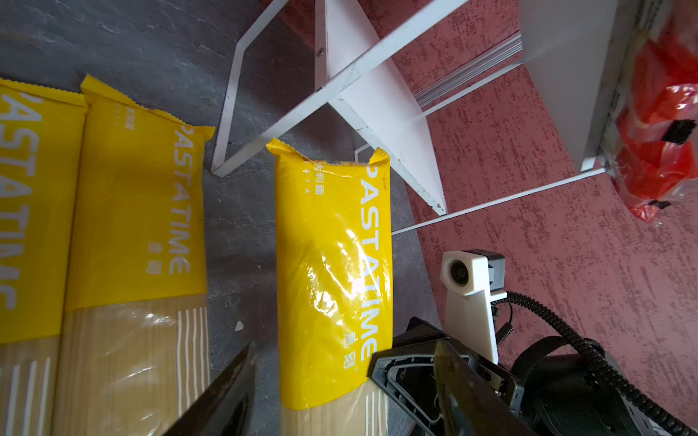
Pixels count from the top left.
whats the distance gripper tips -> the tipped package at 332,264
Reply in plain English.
About 6.3 centimeters.
